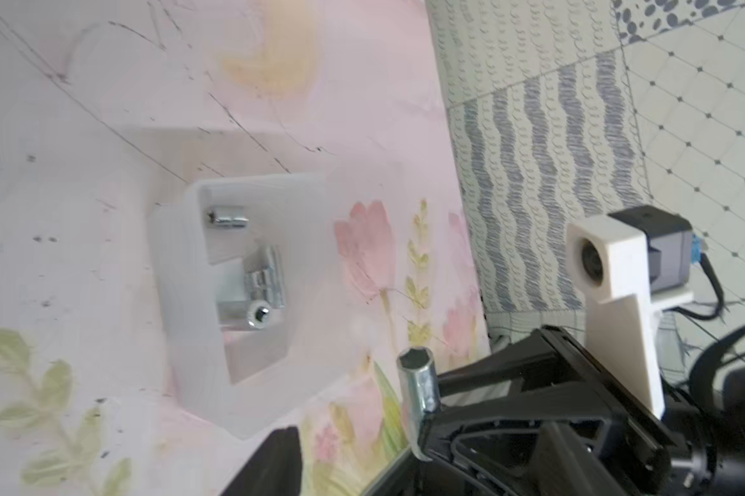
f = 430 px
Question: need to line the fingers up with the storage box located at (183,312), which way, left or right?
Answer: Left, judging by the image.

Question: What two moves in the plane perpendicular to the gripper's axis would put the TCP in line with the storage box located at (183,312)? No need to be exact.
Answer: Shift 15 centimeters to the left and 9 centimeters down.

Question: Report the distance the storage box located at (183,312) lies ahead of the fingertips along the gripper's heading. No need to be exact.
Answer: Approx. 15 centimeters.

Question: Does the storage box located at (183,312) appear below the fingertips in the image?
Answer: No.

